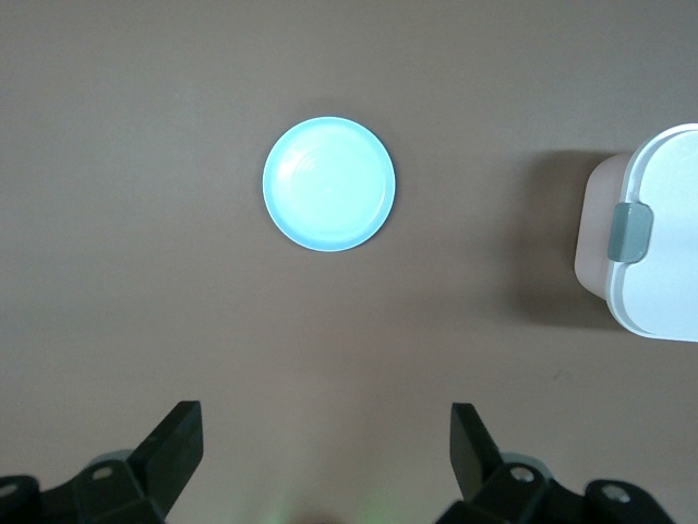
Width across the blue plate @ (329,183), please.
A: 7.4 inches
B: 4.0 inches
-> A
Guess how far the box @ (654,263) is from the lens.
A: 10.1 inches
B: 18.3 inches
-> B
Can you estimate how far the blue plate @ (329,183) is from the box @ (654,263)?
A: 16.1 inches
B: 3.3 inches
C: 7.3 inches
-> A
